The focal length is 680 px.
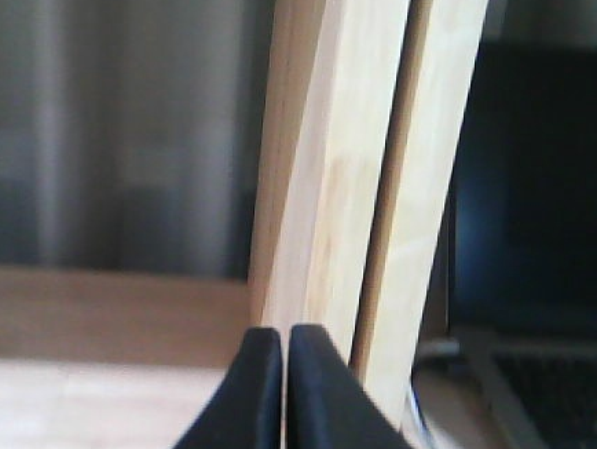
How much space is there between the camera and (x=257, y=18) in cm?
52.3

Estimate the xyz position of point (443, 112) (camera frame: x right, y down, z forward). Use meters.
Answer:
(0.043, -0.033, 0.202)

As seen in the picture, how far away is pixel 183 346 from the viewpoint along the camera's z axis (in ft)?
1.459

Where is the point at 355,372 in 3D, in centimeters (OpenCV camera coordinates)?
(2.0, 5.2, 24.2)

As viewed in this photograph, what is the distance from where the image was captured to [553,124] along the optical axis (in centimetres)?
49.3

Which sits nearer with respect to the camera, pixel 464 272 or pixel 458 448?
pixel 458 448

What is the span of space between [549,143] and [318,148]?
33.4cm

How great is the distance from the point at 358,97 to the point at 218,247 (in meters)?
0.424

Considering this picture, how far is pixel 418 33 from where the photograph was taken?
19.6 centimetres

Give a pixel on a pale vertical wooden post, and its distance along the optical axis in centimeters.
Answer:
[334,109], 19.5 centimeters

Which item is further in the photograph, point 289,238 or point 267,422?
point 289,238

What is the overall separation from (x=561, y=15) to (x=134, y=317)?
413 millimetres

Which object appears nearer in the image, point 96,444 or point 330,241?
point 330,241

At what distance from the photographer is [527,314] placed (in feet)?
1.618

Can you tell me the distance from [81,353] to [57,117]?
0.207 m

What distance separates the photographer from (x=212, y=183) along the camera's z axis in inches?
22.56

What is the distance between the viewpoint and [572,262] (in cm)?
50.1

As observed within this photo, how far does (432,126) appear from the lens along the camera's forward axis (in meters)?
0.203
